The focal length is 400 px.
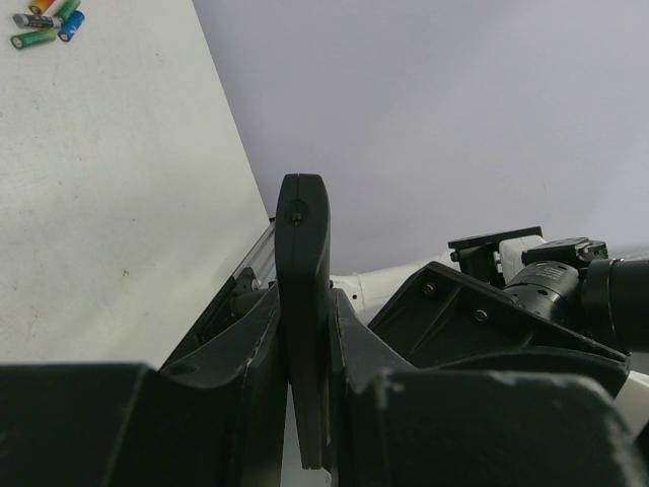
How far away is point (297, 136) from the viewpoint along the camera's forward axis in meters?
0.77

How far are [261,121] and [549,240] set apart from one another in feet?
2.07

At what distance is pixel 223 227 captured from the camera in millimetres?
621

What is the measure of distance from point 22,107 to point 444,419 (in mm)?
411

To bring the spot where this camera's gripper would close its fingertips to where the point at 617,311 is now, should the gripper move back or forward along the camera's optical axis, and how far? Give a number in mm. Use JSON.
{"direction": "forward", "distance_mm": 78}

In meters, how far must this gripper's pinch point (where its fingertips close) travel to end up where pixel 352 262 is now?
0.74

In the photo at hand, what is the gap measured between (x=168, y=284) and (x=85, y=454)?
46.2 cm

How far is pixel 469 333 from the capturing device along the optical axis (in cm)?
19.3

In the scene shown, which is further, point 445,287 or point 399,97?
point 399,97

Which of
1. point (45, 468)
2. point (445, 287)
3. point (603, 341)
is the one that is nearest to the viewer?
point (45, 468)

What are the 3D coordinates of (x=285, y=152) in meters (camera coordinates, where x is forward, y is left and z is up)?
(0.786, 0.073, 0.188)

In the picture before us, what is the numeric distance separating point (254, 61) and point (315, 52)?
0.11 metres

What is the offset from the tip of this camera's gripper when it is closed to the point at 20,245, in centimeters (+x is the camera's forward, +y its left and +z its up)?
(15.0, 22.5, 1.9)

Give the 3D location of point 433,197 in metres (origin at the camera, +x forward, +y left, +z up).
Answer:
(0.800, -0.223, 0.102)

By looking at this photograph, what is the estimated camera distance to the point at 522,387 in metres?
0.03

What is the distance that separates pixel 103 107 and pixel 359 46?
1.481 ft

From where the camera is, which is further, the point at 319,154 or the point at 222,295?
the point at 319,154

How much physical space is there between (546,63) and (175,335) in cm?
72.4

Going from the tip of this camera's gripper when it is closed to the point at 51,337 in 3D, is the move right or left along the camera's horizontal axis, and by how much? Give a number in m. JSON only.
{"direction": "left", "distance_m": 0.208}

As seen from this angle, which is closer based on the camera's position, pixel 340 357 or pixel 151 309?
pixel 340 357

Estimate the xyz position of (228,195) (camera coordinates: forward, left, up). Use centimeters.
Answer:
(65.8, 15.5, 8.7)

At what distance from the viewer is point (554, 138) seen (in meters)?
0.73

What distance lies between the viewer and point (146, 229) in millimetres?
444

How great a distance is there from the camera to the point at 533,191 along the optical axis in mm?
778

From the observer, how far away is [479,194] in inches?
31.10

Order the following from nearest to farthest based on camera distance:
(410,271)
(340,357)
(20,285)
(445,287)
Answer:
1. (340,357)
2. (445,287)
3. (20,285)
4. (410,271)

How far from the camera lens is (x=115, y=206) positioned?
403 millimetres
